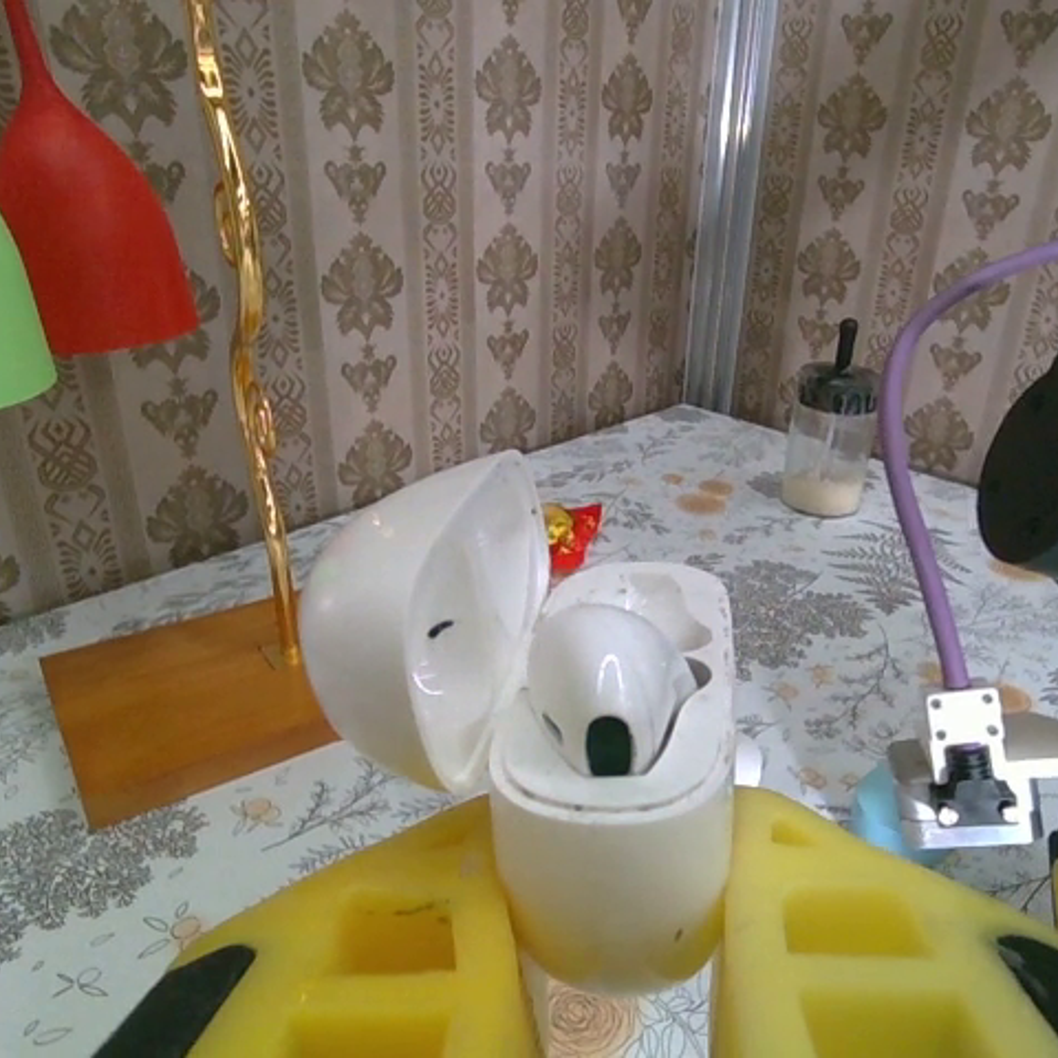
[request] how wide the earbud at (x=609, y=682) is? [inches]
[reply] 0.5 inches
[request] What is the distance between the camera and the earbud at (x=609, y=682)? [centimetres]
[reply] 6.6 centimetres
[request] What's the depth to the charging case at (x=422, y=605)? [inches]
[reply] 2.7 inches
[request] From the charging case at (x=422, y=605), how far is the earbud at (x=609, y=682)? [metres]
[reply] 0.016 metres
